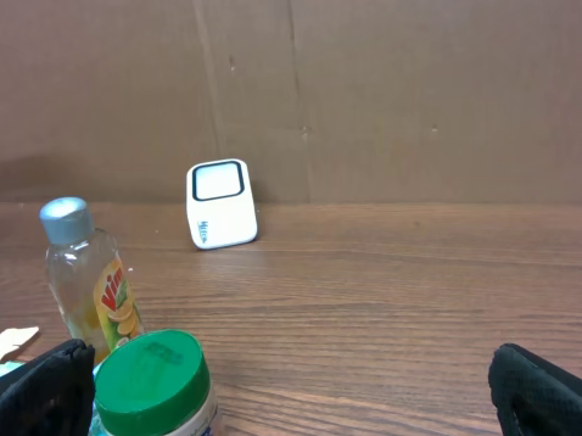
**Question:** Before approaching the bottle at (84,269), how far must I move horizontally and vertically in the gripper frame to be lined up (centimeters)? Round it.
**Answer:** 16 centimeters to the left, 8 centimeters down

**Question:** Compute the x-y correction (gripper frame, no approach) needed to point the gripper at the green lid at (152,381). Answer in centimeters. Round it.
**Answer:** 9 centimeters to the left, 11 centimeters down

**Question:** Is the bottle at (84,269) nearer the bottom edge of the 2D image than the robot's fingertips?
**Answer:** no

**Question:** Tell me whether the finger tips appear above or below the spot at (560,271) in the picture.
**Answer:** below

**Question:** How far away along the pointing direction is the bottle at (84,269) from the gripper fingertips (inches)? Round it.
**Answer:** 7 inches

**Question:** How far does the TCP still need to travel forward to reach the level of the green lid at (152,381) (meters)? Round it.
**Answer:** 0.10 meters

